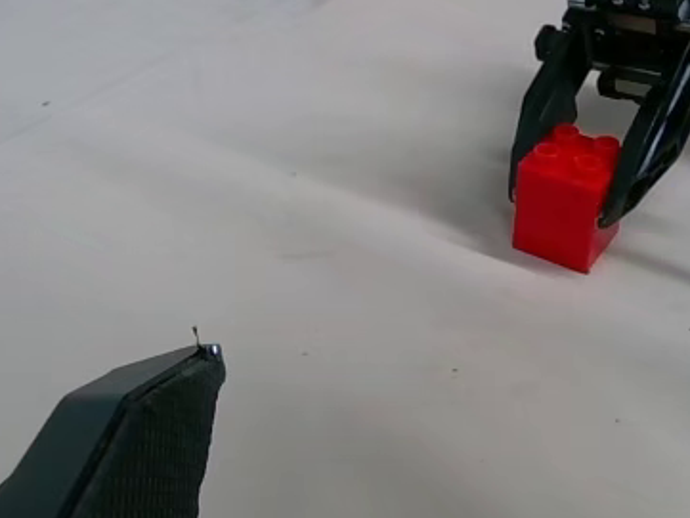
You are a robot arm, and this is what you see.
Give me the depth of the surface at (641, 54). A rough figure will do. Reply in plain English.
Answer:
Measured from the camera, the surface at (641, 54) is 12 in away.
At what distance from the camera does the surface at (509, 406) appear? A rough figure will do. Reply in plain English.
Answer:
The surface at (509, 406) appears at a camera distance of 8 in.
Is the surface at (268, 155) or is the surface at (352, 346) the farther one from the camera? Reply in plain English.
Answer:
Between the surface at (352, 346) and the surface at (268, 155), the one that lies farther from the camera is the surface at (268, 155).
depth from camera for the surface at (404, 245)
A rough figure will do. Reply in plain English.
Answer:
The distance from the camera to the surface at (404, 245) is 11 in.
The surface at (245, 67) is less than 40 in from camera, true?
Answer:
yes
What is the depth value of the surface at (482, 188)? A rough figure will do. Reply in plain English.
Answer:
The z-distance from the camera to the surface at (482, 188) is 13 in.
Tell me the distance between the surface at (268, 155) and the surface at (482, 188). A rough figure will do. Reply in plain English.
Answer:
A straight line from the surface at (268, 155) to the surface at (482, 188) would be 4 in long.
